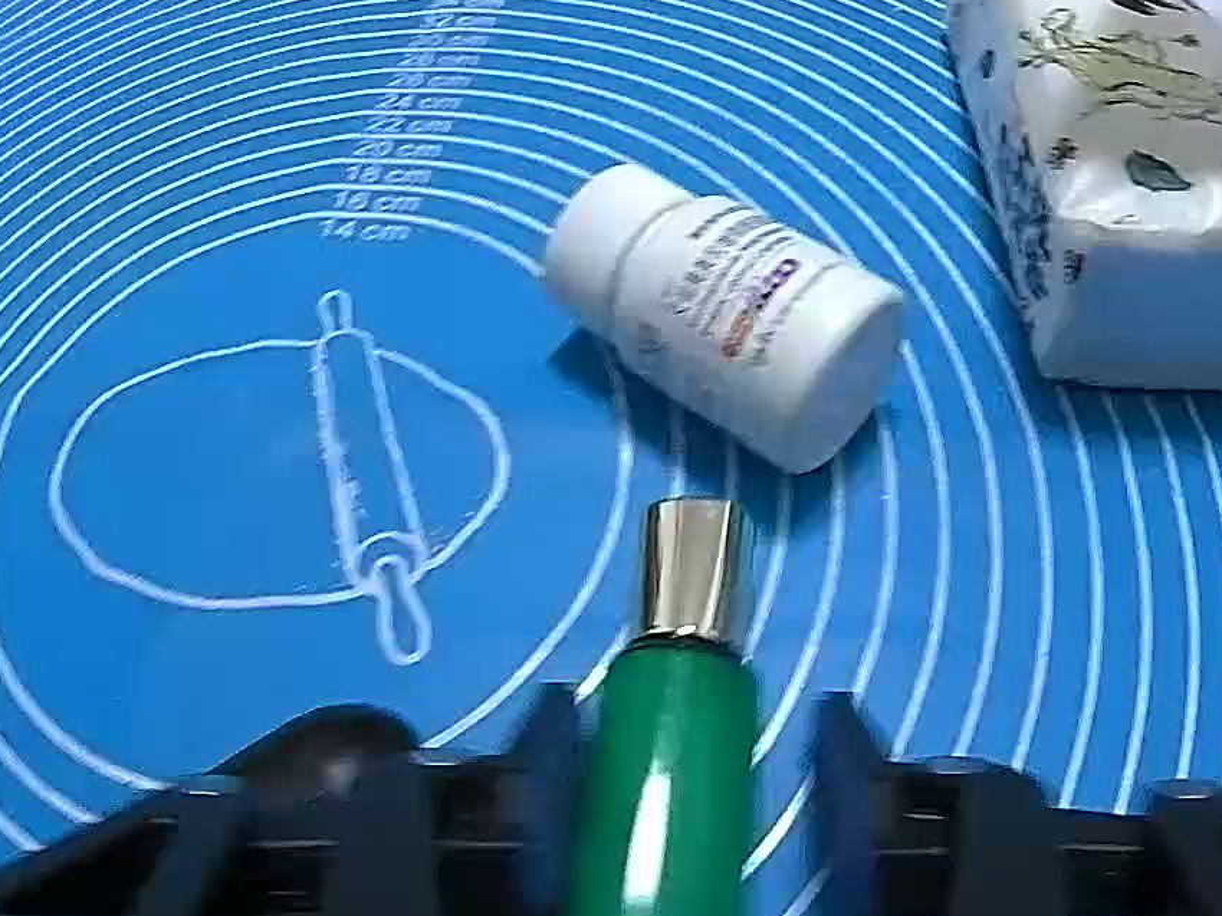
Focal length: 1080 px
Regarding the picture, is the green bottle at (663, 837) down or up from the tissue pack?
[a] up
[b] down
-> b
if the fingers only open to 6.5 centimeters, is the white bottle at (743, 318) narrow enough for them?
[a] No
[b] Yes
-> b
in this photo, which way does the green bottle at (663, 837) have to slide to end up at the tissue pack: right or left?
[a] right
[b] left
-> a
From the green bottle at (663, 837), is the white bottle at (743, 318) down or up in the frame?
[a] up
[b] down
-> a
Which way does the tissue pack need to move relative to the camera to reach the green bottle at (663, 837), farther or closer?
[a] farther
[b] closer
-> b
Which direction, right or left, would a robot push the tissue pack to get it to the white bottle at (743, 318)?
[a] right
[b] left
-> b
